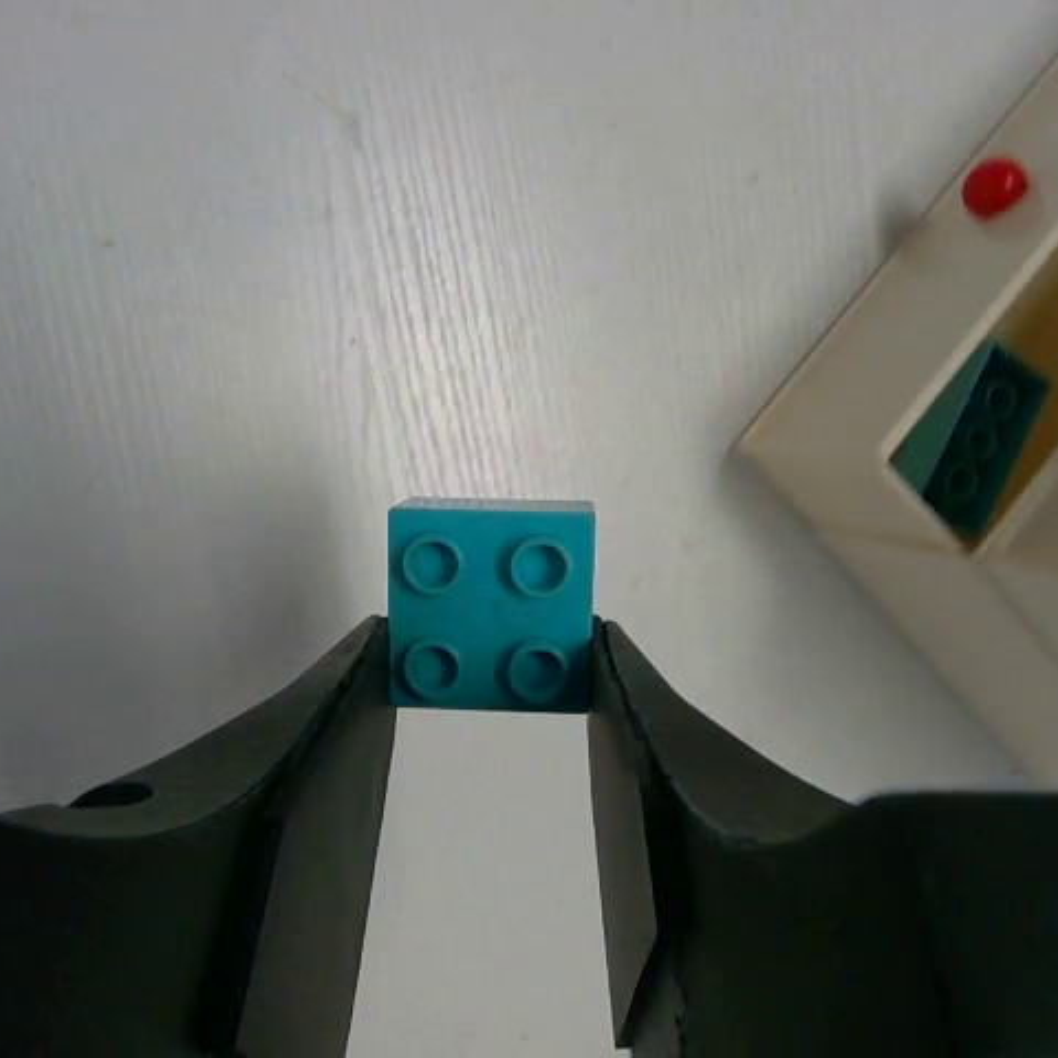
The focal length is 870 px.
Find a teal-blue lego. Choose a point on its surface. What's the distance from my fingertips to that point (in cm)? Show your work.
Where the fingertips would meet: pixel (492, 638), depth ≈ 14.9 cm
Teal-blue lego: pixel (488, 574), depth ≈ 13.2 cm
Ahead = object depth - fingertip depth = 13.2 - 14.9 = -1.7 cm
Right of the fingertips ≈ 0.0 cm
Down from the fingertips ≈ -1.2 cm
Straight-line distance = √(ahead² + right² + down²) = √((-1.7)² + 0.0² + (-1.2)²) = 2.1 cm
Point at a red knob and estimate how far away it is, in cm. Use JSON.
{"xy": [997, 181], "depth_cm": 27.0}
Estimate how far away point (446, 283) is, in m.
0.269
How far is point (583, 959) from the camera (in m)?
0.310
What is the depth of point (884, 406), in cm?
24.0
